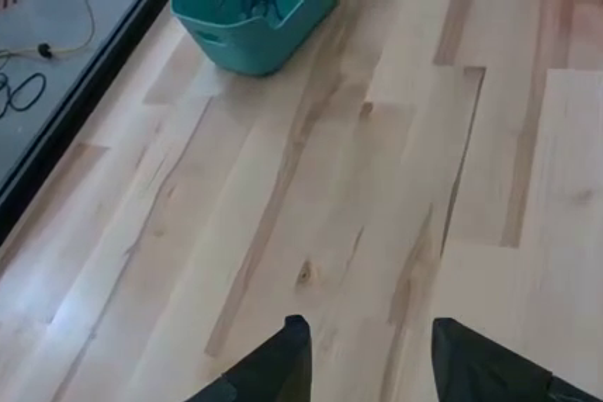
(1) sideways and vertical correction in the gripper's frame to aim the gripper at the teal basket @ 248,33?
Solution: It's 0.078 m to the left and 0.100 m up.
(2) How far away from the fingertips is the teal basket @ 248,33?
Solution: Looks like 0.329 m.
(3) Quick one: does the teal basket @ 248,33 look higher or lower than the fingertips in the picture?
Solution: The teal basket @ 248,33 is higher in the picture.
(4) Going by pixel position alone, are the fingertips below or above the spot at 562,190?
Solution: The fingertips appear below the spot at 562,190 in the image.
